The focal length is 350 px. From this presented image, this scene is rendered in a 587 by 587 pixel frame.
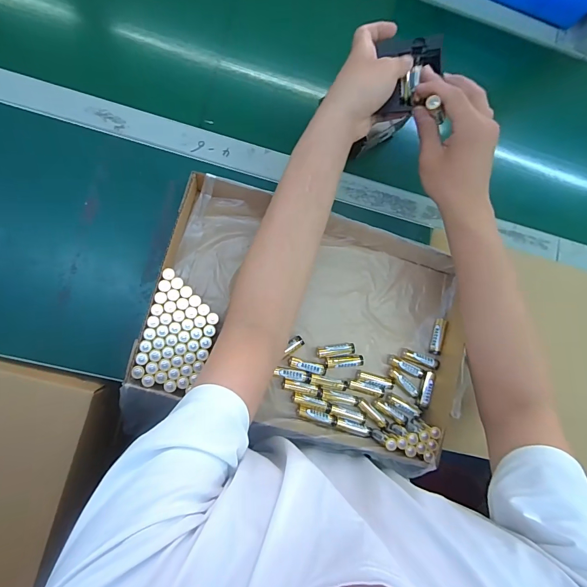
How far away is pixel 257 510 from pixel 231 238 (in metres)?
0.31

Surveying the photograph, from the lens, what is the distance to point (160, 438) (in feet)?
0.91

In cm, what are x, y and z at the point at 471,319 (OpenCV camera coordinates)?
(20.4, 3.0, 42.5)

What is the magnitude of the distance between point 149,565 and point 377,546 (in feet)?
0.46

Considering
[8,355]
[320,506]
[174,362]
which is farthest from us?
[8,355]

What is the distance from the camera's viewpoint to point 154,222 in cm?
45.4

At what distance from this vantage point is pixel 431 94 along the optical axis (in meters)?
0.39

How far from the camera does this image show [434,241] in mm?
520

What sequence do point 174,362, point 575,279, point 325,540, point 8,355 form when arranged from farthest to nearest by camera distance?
1. point 575,279
2. point 8,355
3. point 174,362
4. point 325,540

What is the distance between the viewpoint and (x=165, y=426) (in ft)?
0.93

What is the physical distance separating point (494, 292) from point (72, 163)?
20.55 inches

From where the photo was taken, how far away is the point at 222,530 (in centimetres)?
22.9

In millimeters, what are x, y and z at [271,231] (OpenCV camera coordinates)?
(-26, -68, 387)

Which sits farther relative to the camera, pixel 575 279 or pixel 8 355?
pixel 575 279

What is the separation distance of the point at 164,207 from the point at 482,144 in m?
0.38

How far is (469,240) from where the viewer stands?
41.1cm

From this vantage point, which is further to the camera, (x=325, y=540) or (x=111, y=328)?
(x=111, y=328)

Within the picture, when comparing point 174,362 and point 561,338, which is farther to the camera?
point 561,338

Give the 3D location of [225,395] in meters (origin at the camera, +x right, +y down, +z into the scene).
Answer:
(-0.062, 0.092, 0.315)

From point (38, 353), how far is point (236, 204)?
31.9cm

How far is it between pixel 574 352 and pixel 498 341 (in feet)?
1.43

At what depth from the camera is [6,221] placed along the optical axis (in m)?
0.41

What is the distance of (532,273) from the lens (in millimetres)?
769
